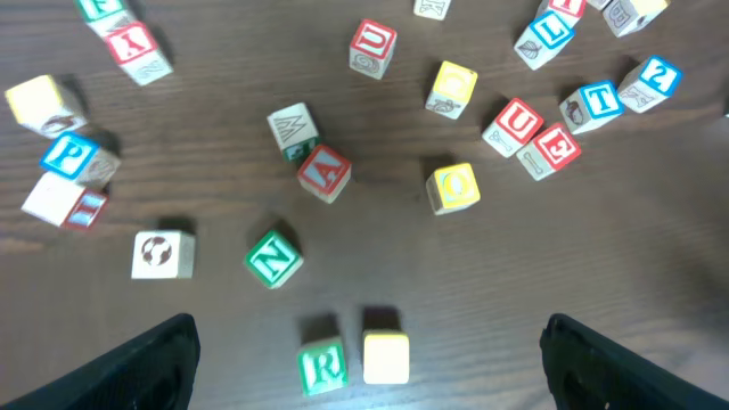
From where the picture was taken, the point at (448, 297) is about 11.3 in away.
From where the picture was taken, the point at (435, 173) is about 10.9 in away.
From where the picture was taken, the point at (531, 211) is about 12.0 in away.
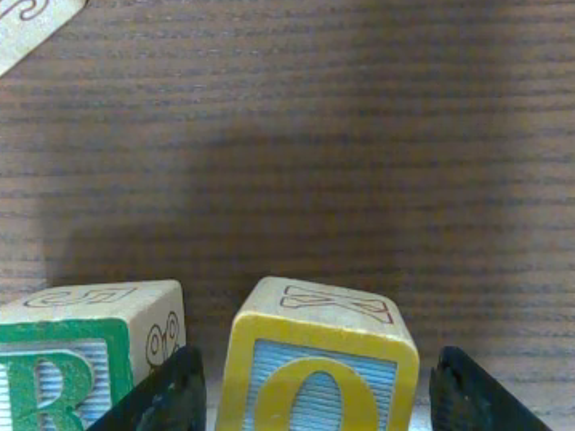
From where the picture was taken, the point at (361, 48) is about 4.2 in away.
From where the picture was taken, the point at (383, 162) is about 4.3 in away.
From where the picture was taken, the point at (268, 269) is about 4.4 in away.
